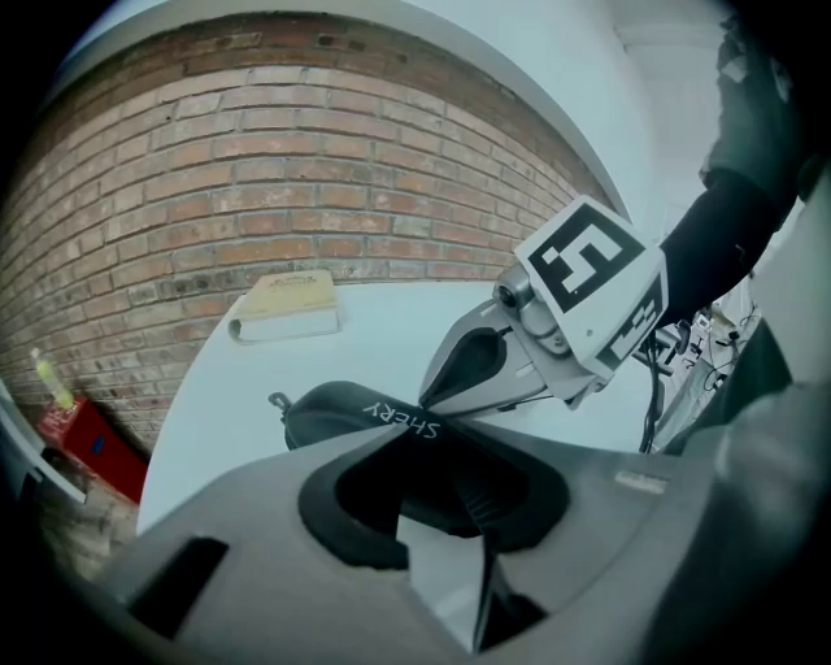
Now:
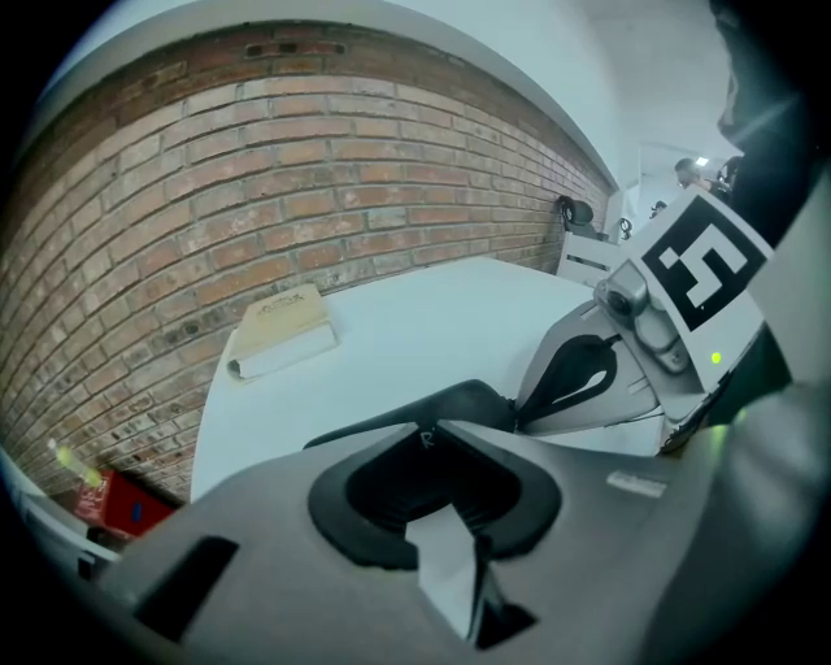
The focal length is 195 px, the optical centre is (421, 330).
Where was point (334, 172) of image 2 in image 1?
[372, 172]
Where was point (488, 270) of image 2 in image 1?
hidden
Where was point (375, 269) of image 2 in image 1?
[390, 272]
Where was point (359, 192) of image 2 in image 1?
[391, 197]
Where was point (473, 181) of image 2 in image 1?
[499, 209]
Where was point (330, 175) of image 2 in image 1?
[368, 175]
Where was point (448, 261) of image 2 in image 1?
[460, 280]
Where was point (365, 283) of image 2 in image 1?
[377, 283]
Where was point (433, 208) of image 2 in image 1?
[456, 227]
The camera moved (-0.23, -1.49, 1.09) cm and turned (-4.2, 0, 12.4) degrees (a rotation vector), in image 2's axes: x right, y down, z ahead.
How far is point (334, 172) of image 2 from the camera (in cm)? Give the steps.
In image 1: (372, 172)
Lens distortion: too large to triangulate
Estimated depth ≈ 34.6 cm
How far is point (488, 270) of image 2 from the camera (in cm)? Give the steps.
In image 1: hidden, so can't triangulate
Estimated depth ≈ 54.5 cm
